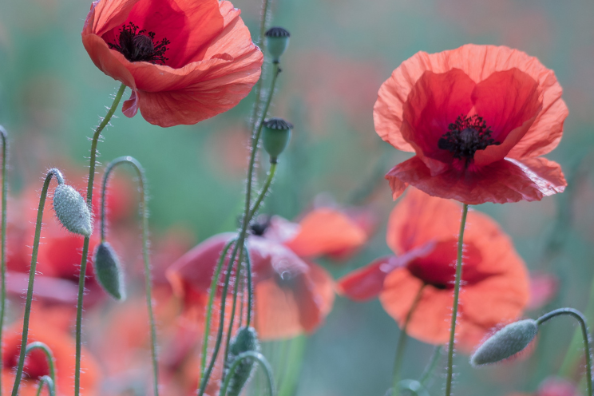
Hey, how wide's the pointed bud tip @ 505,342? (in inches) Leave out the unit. 0.3
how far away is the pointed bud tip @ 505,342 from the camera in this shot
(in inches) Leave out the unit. 10.5
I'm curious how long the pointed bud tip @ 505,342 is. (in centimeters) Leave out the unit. 2.0
